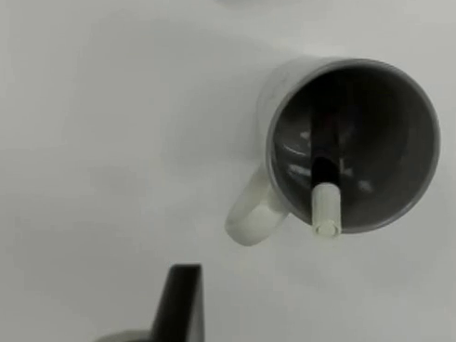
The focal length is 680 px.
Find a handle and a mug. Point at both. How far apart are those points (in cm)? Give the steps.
Handle: at (255, 217), depth ≈ 35.1 cm
Mug: at (388, 124), depth ≈ 35.7 cm
Difference across the image ≈ 8.5 cm
Depth difference = 35.7 − 35.1 = 0.6 cm
Distance = √(difference across the image² + depth difference²) = √(8.5² + 0.6²) = 8.5 cm
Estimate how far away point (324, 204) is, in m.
0.319
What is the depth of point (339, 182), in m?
0.339
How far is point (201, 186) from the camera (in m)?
0.451
